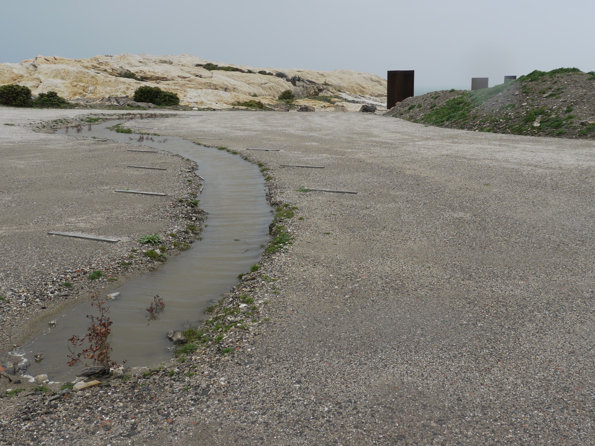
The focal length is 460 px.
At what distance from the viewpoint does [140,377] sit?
174 inches

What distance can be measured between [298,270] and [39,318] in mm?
3285

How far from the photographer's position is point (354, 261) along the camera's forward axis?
6.83 m

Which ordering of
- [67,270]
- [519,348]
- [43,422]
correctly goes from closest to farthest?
1. [43,422]
2. [519,348]
3. [67,270]

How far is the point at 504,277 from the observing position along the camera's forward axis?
6253 mm

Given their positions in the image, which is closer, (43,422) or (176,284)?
(43,422)

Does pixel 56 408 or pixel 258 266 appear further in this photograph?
pixel 258 266

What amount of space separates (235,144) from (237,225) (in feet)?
35.5

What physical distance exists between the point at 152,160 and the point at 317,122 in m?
17.3

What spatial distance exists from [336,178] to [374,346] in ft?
26.7

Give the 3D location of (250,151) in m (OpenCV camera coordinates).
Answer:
(-1.77, -2.68, 17.26)

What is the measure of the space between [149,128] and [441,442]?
25.3m

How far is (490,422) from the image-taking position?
365 cm

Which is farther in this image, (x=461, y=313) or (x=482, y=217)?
(x=482, y=217)

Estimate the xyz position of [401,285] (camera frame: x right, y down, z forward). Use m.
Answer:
(1.37, 0.82, 6.05)

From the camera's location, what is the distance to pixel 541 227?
8255mm

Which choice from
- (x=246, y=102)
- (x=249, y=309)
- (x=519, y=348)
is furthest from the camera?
(x=246, y=102)

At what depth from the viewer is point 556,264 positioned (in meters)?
6.66

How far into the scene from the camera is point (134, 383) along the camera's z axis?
14.1 ft

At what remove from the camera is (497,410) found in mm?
3777

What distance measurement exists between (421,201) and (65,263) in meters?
7.03

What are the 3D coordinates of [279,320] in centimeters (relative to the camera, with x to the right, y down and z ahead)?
(-20, 111, 520)

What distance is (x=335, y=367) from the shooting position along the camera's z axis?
4.37m
